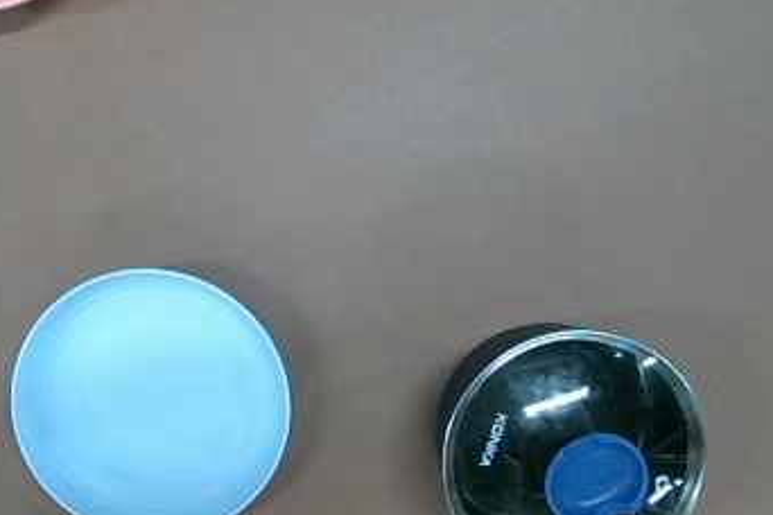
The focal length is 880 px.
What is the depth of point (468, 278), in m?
0.63
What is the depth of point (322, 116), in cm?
61.2
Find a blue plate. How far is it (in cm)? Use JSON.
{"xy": [152, 385], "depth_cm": 63.7}
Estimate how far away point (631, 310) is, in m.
0.63
